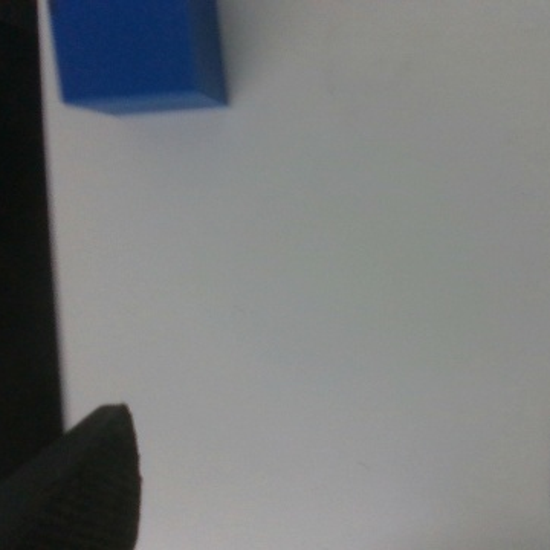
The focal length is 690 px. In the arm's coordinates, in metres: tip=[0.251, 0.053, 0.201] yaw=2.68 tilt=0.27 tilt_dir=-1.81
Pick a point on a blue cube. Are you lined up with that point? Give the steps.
Blue cube: pixel (135, 55)
Spot straight below the gripper: (365, 302)
Offset right in the picture ≈ -0.077 m
Offset up in the picture ≈ 0.096 m
Picture right, in the arm's axes = (cos(yaw), sin(yaw)) = (cos(2.68), sin(2.68)) = (-0.895, 0.445)
Picture up, in the arm's axes = (-sin(yaw), cos(yaw)) = (-0.445, -0.895)
Move = offset right * picture right + offset up * picture up = -0.077 * (-0.895, 0.445) + 0.096 * (-0.445, -0.895) = (0.026, -0.120) m
Goal = tip + move = (0.251, 0.053) + (0.026, -0.120) = (0.277, -0.067) m
Distance to move = sqrt(0.026^2 + (-0.120)^2) = 0.123 m
Lined up (within 0.02 m)? 0.123 >= 0.02, so no
